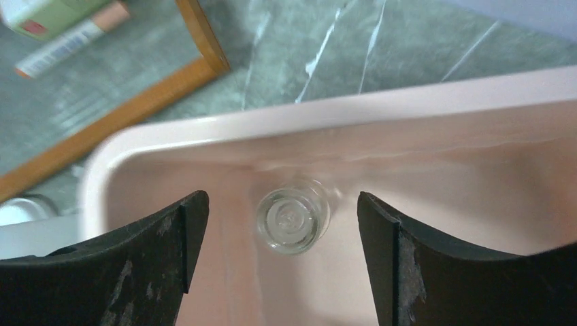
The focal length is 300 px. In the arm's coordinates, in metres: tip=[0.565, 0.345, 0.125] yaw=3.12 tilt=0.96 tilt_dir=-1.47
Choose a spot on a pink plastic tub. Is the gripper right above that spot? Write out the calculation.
Pink plastic tub: at (306, 112)
Going straight down, the gripper lands at: (290, 196)
Gap right in the picture ≈ 0.017 m
Gap up in the picture ≈ 0.035 m
Picture right, in the arm's axes = (cos(yaw), sin(yaw)) = (cos(3.12), sin(3.12)) = (-1.000, 0.022)
Picture up, in the arm's axes = (-sin(yaw), cos(yaw)) = (-0.022, -1.000)
Move = gap right · picture right + gap up · picture up = 0.017 · (-1.000, 0.022) + 0.035 · (-0.022, -1.000) = (-0.018, -0.035) m
Goal = tip + move = (0.565, 0.345) + (-0.018, -0.035) = (0.547, 0.310) m
Length of the move = √((-0.018)² + (-0.035)²) = 0.039 m
Lined up (within 0.02 m)? 0.039 ≥ 0.02, so no
